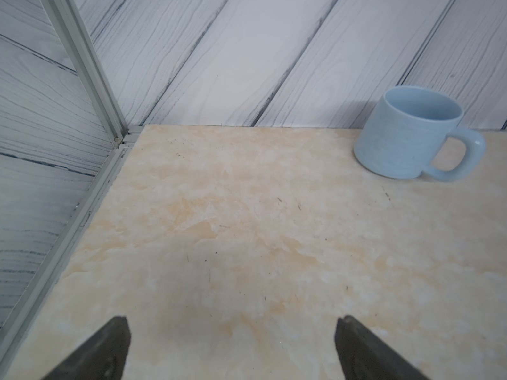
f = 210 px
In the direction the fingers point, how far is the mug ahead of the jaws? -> Approximately 8.3 inches.
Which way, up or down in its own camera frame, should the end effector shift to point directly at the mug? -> Up.
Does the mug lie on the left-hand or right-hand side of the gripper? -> Right.
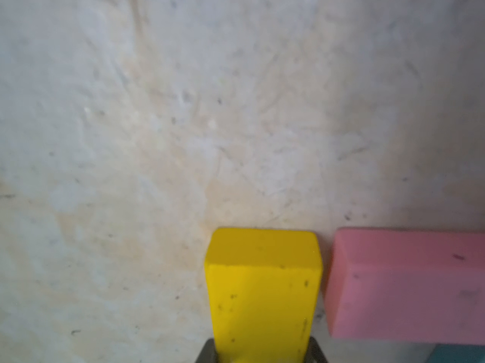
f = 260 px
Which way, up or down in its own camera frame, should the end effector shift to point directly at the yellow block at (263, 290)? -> Up.
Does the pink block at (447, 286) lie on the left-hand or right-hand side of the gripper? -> Right.
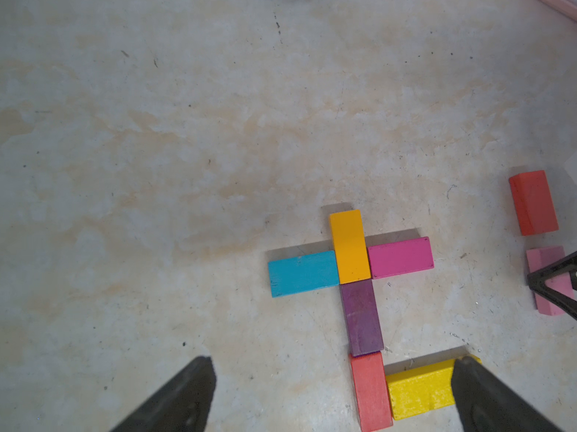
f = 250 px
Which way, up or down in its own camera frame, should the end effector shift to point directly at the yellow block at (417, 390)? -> Down.
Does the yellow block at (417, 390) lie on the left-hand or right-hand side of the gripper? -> Right.
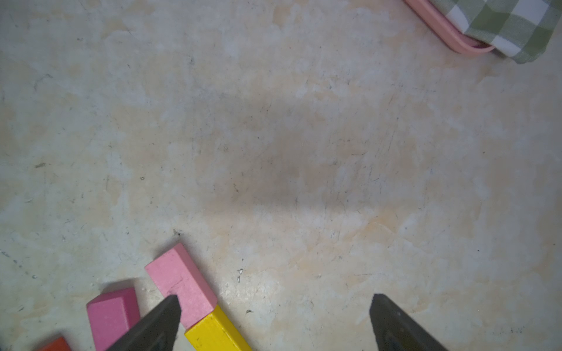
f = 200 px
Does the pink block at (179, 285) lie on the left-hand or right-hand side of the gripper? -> Left.
